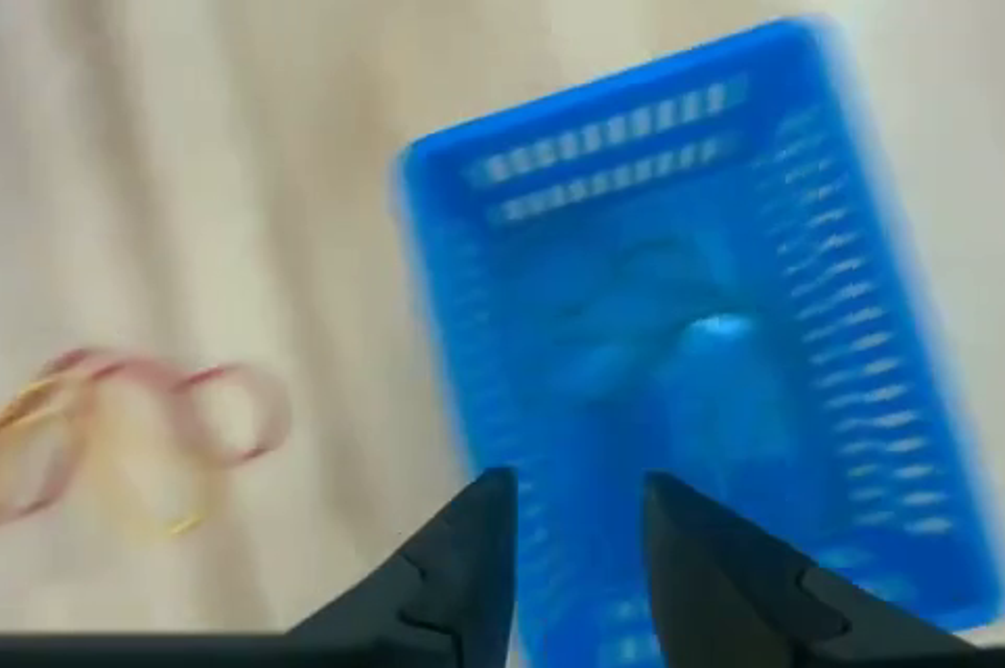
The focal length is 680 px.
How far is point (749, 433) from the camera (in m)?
0.211
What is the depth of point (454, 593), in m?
0.065
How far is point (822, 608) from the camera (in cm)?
6.4
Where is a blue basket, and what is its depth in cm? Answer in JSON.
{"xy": [673, 309], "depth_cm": 21.9}
